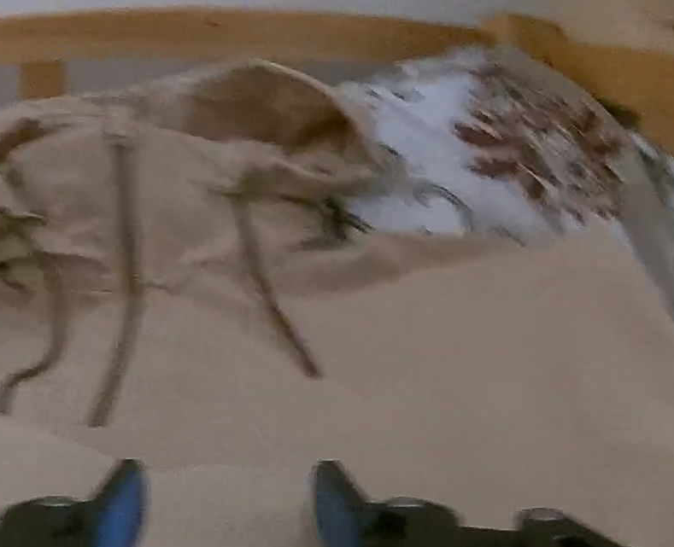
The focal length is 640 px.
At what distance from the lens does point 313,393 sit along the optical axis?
0.971 ft

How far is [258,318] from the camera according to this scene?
343mm

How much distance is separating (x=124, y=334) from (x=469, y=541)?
0.912 feet

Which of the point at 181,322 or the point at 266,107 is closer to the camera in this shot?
the point at 181,322

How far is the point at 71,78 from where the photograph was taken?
1.929 feet

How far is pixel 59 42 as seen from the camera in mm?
571

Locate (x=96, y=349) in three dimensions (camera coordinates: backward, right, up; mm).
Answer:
(-322, -128, -40)

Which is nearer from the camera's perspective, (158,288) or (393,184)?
(158,288)

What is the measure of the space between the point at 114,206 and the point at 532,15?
584 mm

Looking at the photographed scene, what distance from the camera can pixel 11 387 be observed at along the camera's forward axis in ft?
0.96

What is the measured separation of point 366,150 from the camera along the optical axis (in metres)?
0.39

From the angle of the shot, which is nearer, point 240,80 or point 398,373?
point 398,373

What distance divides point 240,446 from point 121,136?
0.20 metres

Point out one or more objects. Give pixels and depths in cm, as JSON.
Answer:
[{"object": "beige hooded sweatshirt", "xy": [306, 349], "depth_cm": 32.5}]

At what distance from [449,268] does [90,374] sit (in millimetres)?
204

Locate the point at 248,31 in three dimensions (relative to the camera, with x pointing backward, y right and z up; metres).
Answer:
(-0.607, -0.082, 0.246)

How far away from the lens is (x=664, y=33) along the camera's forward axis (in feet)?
1.57

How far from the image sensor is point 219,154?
1.259 feet
